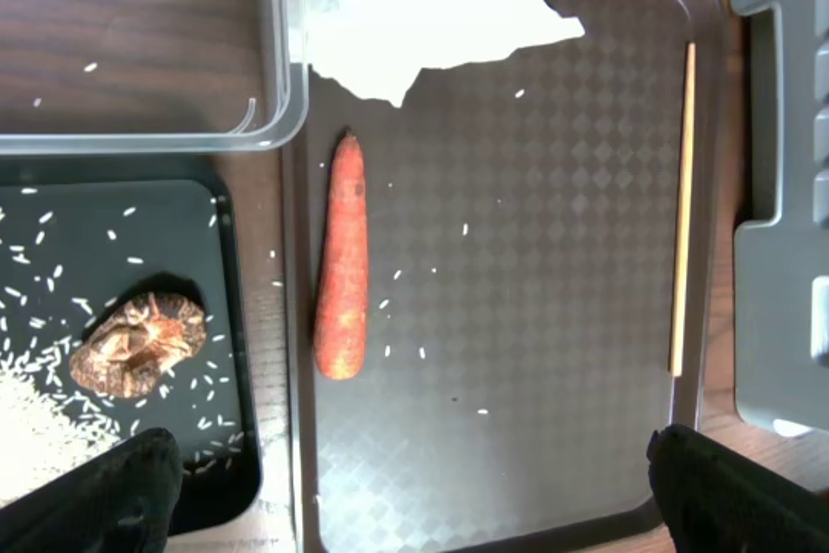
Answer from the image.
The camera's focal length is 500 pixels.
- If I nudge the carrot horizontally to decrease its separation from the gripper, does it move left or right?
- Right
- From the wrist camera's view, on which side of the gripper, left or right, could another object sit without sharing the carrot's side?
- Right
